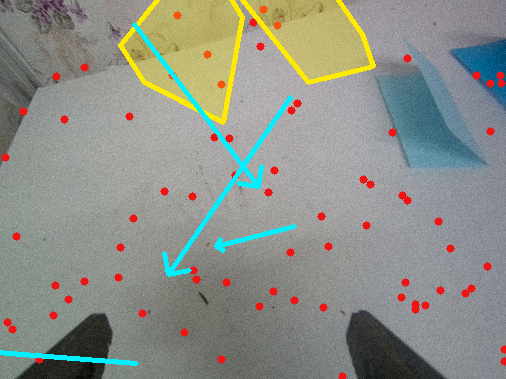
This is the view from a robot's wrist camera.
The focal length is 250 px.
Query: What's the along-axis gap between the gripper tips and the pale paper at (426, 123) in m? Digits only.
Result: 0.163
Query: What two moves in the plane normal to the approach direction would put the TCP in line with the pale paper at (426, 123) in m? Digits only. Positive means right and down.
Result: [0.179, -0.029]
